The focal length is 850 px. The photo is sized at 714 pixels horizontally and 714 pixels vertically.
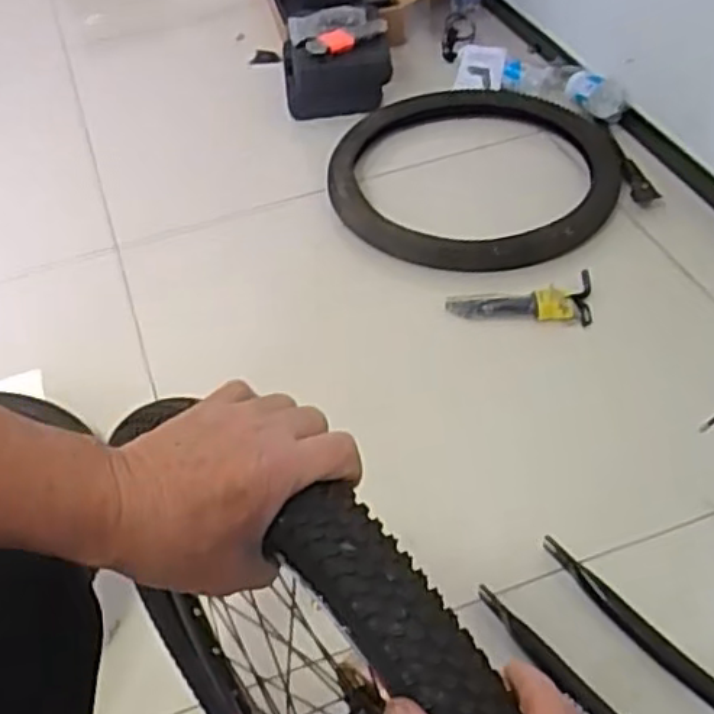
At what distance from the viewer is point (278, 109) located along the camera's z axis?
82.32 inches

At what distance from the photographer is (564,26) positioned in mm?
1645

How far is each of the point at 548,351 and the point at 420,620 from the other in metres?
0.797

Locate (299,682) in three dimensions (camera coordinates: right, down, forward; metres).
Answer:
(-0.047, 0.264, 0.694)

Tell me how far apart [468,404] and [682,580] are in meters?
0.329

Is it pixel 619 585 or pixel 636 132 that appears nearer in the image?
pixel 619 585

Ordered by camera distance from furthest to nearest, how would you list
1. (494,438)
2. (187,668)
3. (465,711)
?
(494,438), (187,668), (465,711)

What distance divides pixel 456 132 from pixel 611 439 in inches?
27.53

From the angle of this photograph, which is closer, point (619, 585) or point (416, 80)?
point (619, 585)

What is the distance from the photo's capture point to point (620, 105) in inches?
55.42

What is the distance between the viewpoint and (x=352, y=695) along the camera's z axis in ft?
2.039

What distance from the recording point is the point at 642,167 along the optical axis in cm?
133.8

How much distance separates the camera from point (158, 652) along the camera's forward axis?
0.907 m

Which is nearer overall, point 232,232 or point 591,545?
point 591,545

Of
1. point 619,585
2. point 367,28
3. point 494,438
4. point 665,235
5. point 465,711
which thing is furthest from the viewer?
point 367,28

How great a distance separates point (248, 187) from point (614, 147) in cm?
124.3

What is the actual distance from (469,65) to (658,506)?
92.5 centimetres

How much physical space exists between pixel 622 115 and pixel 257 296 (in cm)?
67.5

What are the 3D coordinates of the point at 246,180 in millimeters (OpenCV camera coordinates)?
(-309, -497, 2365)

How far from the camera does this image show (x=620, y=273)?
120.5 centimetres

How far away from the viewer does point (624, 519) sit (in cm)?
96.9

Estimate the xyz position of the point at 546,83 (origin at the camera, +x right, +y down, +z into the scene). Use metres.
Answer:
(0.335, -0.484, 1.494)

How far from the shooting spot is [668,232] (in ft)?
4.190
